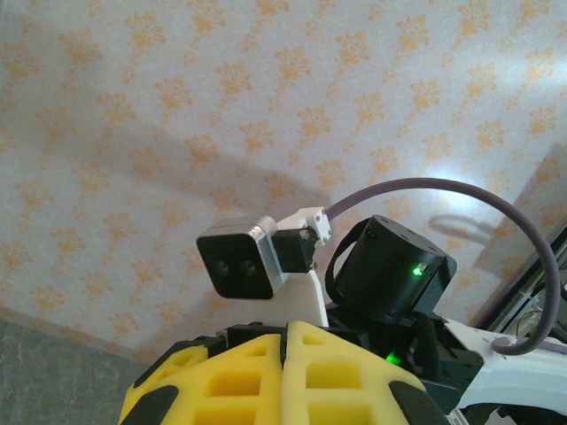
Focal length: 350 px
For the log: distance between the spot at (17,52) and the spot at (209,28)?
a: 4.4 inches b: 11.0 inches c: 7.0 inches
b
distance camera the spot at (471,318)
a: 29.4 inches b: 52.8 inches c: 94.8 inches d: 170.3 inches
a
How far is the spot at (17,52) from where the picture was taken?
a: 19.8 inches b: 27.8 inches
a
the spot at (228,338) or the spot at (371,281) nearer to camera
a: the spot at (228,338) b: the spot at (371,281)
a
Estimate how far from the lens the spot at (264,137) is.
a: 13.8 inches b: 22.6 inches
b
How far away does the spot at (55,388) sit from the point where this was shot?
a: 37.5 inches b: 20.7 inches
b
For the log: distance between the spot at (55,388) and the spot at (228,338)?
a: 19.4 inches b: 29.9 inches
a
